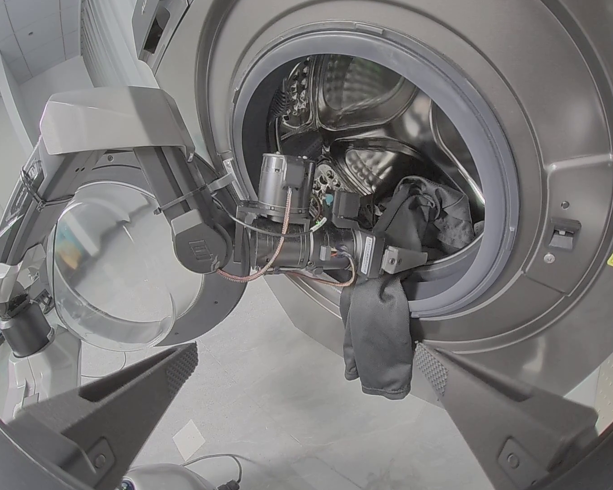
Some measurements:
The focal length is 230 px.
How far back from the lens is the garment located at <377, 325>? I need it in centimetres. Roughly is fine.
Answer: 28
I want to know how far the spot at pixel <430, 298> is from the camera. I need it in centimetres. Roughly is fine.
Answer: 24
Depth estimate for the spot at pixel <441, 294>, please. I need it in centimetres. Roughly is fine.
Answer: 22
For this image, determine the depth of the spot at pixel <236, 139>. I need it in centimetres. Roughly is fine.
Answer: 27
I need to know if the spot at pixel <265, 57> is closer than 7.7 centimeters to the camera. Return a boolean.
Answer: false
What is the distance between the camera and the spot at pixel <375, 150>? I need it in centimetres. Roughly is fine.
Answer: 47
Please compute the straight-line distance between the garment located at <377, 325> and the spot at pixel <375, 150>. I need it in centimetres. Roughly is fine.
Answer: 36
